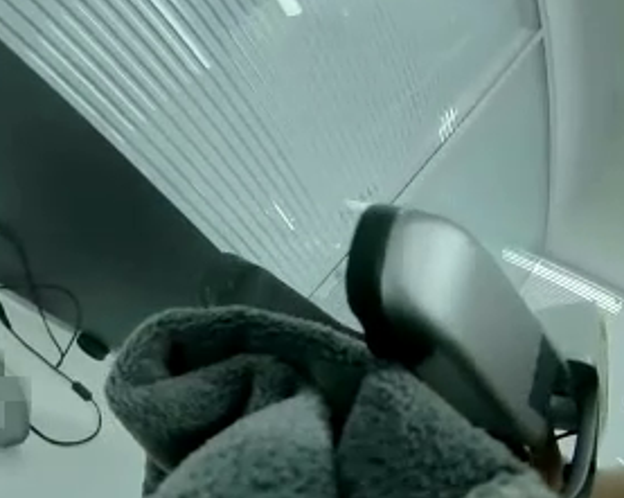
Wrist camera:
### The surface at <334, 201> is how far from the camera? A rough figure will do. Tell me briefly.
The distance between the lens and the surface at <334, 201> is 30 inches.

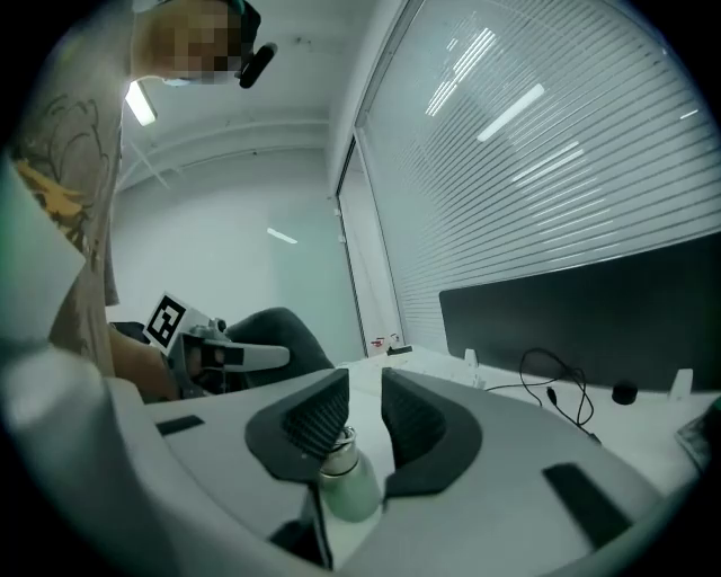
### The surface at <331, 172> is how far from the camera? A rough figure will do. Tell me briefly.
The distance between the lens and the surface at <331, 172> is 73 inches.

